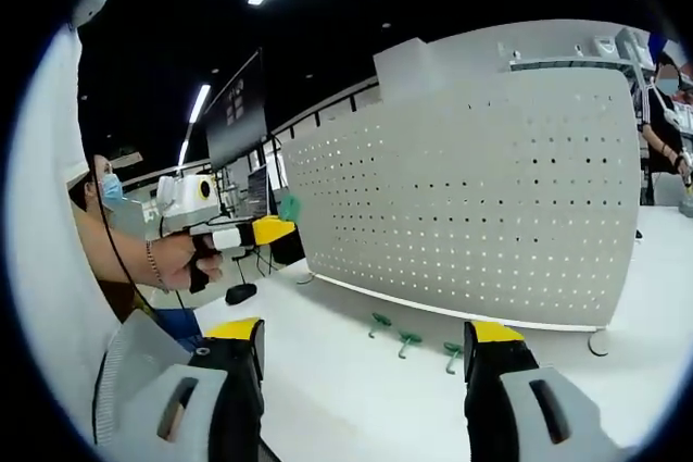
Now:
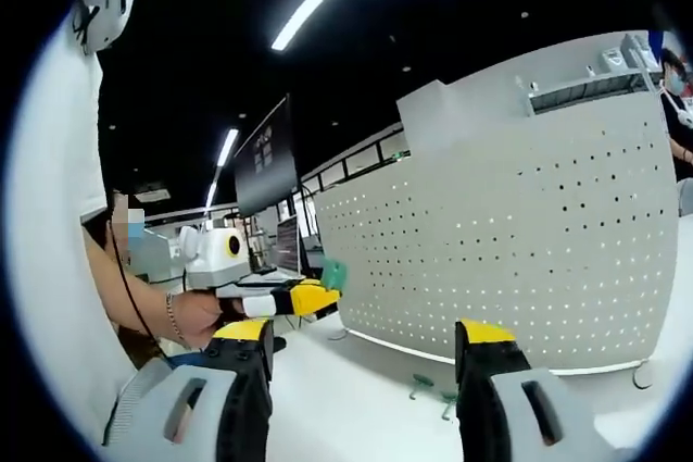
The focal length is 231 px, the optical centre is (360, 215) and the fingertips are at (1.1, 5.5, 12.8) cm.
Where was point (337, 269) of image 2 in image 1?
[292, 203]
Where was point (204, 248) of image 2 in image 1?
[179, 193]
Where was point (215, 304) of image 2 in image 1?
[190, 243]
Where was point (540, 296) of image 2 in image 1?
[501, 244]
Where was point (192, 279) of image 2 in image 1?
[169, 224]
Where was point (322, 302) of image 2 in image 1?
[279, 232]
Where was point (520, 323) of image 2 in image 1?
[476, 269]
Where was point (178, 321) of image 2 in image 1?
[158, 263]
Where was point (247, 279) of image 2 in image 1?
[216, 220]
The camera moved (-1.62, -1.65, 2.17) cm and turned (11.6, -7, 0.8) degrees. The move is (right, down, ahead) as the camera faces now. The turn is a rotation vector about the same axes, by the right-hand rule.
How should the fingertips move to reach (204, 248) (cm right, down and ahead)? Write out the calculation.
In image 1: (179, 193)
Lens distortion: too large to triangulate
Depth by eye ≈ 21.0 cm
Right of the camera ≈ -17.2 cm
Down from the camera ≈ 3.7 cm
Offset = (right, down, depth) − fingertips = (-17.2, 3.7, 21.0) − (1.1, 5.5, 12.8) = (-18.3, -1.8, 8.2) cm
Is that point where the fingertips would close? no
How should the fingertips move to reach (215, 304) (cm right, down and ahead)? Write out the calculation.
In image 1: (190, 243)
Lens distortion: too large to triangulate
Depth by eye ≈ 19.7 cm
Right of the camera ≈ -15.5 cm
Down from the camera ≈ 9.6 cm
Offset = (right, down, depth) − fingertips = (-15.5, 9.6, 19.7) − (1.1, 5.5, 12.8) = (-16.6, 4.1, 6.9) cm
Is that point where the fingertips would close? no
